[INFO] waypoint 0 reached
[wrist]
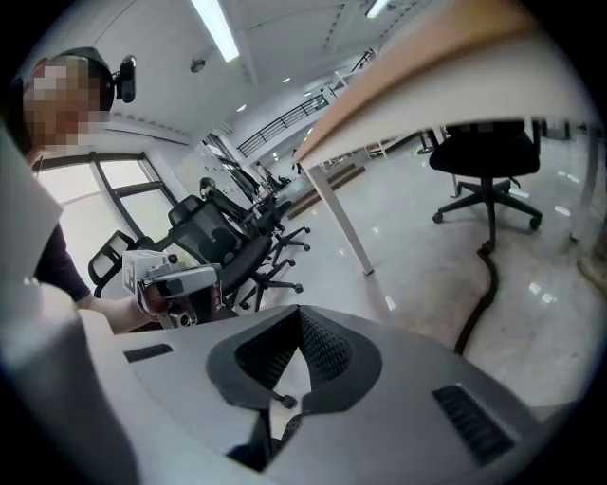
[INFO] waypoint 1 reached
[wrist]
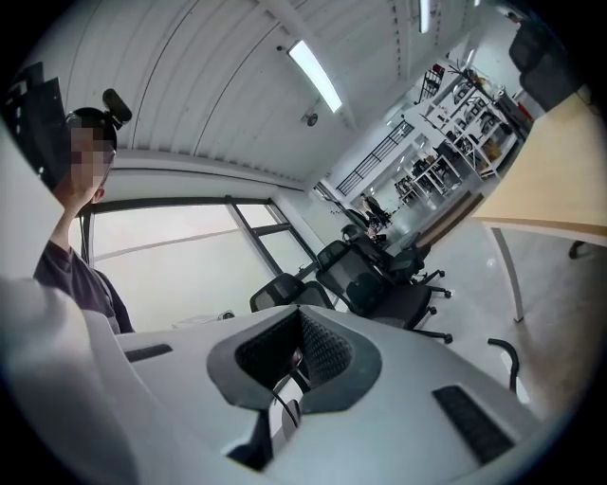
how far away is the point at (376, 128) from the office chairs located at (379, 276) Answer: 22.1 feet
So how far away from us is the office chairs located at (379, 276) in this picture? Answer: 4.0 feet
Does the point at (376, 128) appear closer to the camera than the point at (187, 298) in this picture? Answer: no
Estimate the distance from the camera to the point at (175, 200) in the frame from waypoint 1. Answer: 4.5 feet
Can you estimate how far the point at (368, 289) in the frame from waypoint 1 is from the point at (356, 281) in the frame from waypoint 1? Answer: 0.4 feet
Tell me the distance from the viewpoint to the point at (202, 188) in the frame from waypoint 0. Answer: 3.8 feet
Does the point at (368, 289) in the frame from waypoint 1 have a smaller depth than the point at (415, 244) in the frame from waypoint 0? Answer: no
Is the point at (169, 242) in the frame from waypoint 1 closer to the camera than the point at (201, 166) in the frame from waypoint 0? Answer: yes
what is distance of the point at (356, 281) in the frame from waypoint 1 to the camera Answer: 4.1 feet
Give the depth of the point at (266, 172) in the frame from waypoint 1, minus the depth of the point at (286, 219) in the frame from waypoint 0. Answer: -1.6 feet
